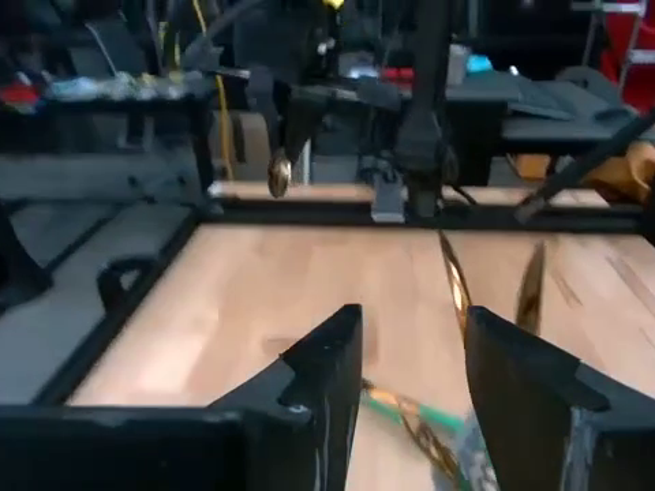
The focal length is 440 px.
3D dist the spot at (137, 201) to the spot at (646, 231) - 2.89 meters.
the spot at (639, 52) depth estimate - 1.86 meters.
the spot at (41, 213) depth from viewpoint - 2.84 meters.
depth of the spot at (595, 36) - 2.24 meters.
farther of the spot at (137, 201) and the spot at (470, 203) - The spot at (137, 201).
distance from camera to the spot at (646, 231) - 0.66 meters.
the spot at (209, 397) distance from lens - 0.43 meters.
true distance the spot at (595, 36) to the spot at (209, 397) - 2.69 meters.
